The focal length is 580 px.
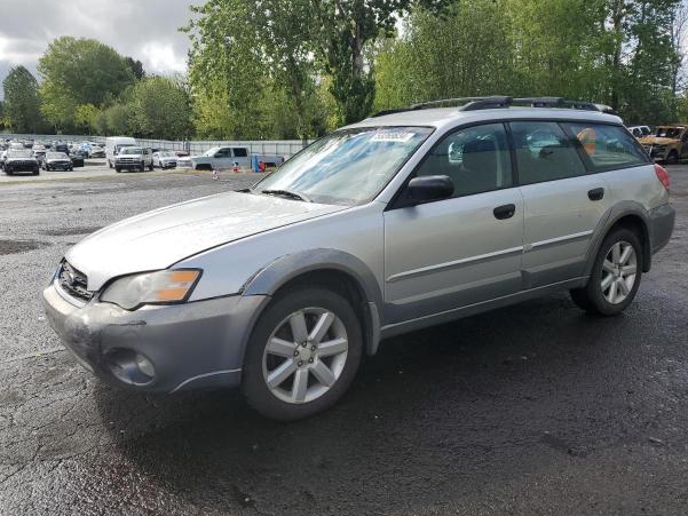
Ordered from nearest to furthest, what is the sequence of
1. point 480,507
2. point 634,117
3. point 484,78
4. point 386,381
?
1. point 480,507
2. point 386,381
3. point 484,78
4. point 634,117

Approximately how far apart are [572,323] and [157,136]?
248 feet

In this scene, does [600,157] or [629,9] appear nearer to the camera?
[600,157]

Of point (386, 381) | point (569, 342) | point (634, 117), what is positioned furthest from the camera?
point (634, 117)

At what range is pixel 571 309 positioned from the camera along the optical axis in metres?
5.24

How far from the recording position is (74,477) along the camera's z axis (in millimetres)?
2756

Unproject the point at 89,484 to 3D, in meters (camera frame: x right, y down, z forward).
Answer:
(-1.17, 1.05, 2.70)

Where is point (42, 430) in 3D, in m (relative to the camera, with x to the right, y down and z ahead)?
(-1.65, 0.95, 3.20)

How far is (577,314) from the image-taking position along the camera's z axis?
16.7 feet

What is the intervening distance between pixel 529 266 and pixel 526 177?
638 mm

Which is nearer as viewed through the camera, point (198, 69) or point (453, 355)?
point (453, 355)

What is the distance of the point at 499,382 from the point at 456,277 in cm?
73

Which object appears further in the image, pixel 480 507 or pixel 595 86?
pixel 595 86

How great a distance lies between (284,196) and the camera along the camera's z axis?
402 cm

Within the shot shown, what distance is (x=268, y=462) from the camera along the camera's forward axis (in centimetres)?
285

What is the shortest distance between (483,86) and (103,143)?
60.9m

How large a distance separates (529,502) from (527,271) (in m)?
1.98

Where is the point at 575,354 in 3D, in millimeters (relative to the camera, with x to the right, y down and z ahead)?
(1670, 694, 4193)

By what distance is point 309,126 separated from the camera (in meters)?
49.0

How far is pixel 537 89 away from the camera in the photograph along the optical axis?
36.7 meters

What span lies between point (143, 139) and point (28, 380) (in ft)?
247

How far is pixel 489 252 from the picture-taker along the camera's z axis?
391cm

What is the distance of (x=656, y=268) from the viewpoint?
687 cm
